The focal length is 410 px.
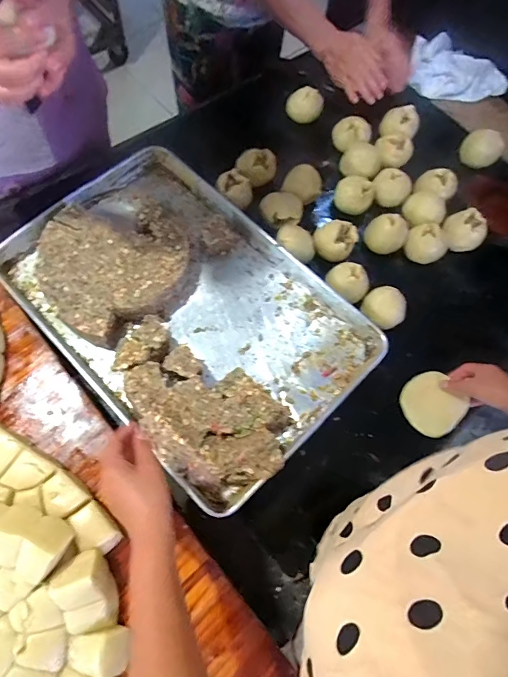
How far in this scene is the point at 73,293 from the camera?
0.67m

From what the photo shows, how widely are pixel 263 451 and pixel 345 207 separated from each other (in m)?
0.52

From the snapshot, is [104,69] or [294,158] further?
[104,69]

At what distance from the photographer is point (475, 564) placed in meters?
0.25

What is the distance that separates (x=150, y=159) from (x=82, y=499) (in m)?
0.65

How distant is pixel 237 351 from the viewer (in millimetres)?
713

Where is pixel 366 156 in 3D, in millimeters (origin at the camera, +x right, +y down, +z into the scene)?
(222, -360, 839)

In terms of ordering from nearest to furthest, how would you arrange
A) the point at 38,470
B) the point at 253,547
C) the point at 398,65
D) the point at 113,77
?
the point at 38,470, the point at 253,547, the point at 398,65, the point at 113,77

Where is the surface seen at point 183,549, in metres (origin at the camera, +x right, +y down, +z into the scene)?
(-0.098, 0.290, 0.545)

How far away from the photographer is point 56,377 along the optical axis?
0.63m

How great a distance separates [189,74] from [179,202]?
20.20 inches

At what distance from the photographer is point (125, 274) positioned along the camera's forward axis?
693 millimetres

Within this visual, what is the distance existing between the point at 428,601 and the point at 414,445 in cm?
46.7

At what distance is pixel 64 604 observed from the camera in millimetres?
472

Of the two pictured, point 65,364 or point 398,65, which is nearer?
point 65,364

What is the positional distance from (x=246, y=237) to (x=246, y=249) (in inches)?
0.89

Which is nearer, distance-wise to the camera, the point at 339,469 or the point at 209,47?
the point at 339,469

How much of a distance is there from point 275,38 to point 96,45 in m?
1.33

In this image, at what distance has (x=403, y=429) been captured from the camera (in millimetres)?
686

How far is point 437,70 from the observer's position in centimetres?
102.2

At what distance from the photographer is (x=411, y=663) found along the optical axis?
20.9 centimetres

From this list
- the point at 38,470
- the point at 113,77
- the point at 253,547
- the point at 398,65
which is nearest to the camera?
the point at 38,470

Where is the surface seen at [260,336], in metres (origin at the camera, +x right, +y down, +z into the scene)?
(0.011, -0.003, 0.727)
